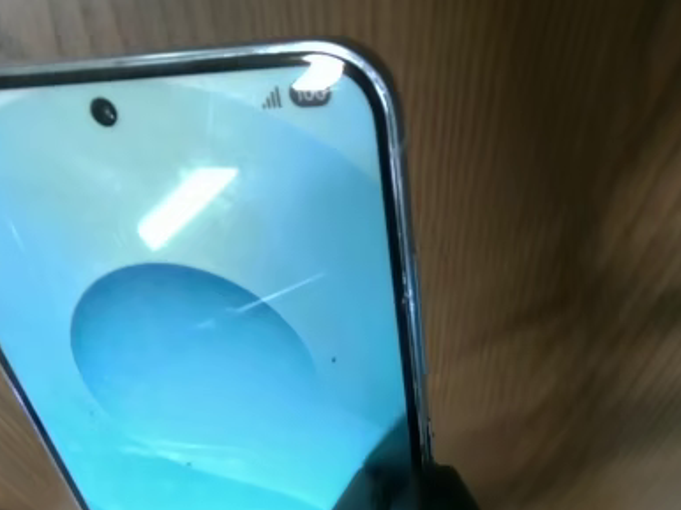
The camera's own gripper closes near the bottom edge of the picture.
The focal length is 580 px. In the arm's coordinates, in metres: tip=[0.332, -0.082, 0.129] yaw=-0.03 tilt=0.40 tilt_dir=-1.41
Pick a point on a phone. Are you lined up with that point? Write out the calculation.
Phone: at (156, 198)
Where the gripper would land: (391, 500)
Error right in the picture ~ -0.028 m
Error up in the picture ~ 0.047 m
Picture right, in the arm's axes = (cos(yaw), sin(yaw)) = (cos(-0.03), sin(-0.03)) = (1.000, -0.030)
Picture up, in the arm's axes = (-sin(yaw), cos(yaw)) = (0.030, 1.000)
Move = error right * picture right + error up * picture up = -0.028 * (1.000, -0.030) + 0.047 * (0.030, 1.000) = (-0.027, 0.048) m
New position = tip + move = (0.332, -0.082) + (-0.027, 0.048) = (0.305, -0.034) m
Distance to move = sqrt((-0.027)**2 + 0.048**2) = 0.055 m
Lined up (within 0.02 m)? 0.055 >= 0.02, so no
